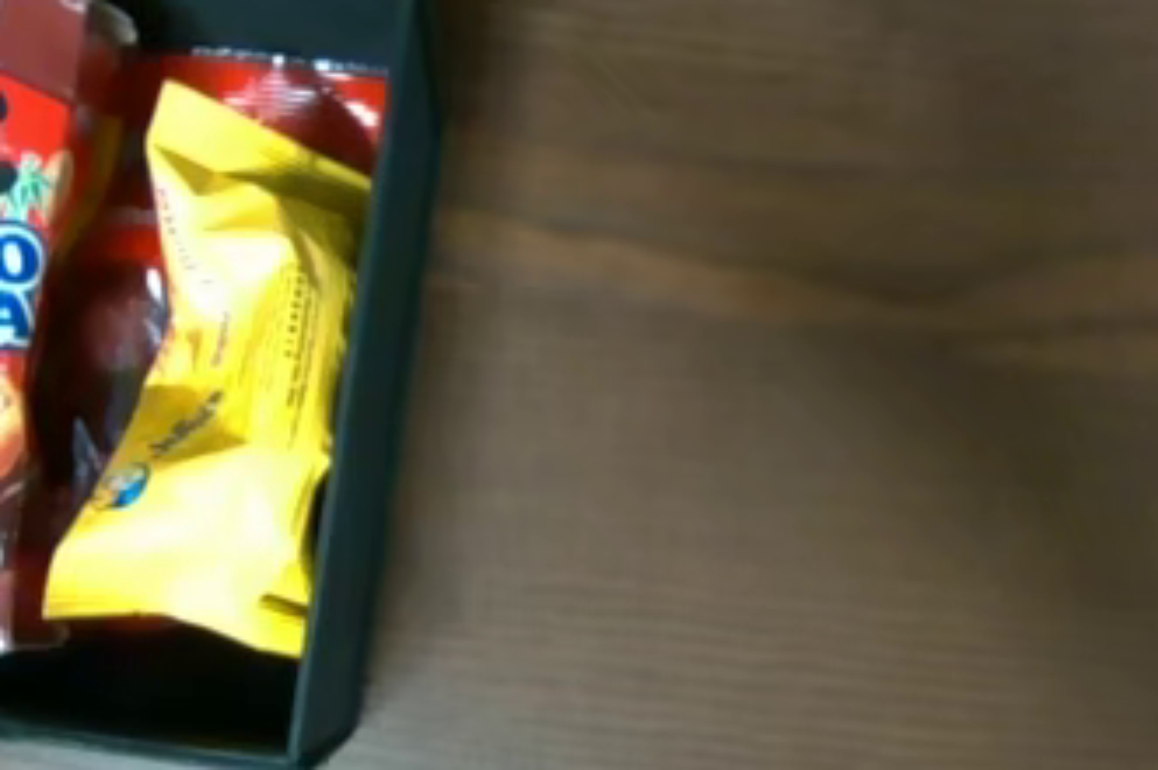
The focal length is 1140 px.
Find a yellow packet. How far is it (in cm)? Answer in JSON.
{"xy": [183, 547], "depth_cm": 23.2}
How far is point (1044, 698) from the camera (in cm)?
32.1
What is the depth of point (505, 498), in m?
0.321
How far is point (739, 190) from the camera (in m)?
0.330
